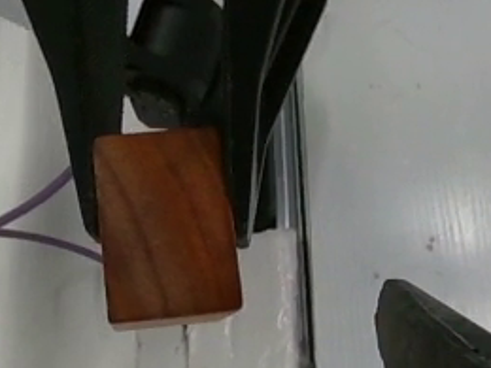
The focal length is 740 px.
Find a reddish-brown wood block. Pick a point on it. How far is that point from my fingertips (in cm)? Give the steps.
Where the fingertips would meet: pixel (179, 292), depth ≈ 14.9 cm
Reddish-brown wood block: pixel (167, 231), depth ≈ 16.4 cm
Forward = object depth - fingertip depth = 16.4 - 14.9 = 1.5 cm
Right of the fingertips ≈ -0.3 cm
Down from the fingertips ≈ -1.2 cm
Total distance = sqrt(forward^2 + right^2 + down^2) = sqrt(1.5^2 + (-0.3)^2 + (-1.2)^2) = 1.9 cm
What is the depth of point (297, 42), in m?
0.199
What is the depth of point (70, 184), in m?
0.701
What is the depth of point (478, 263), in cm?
44.9
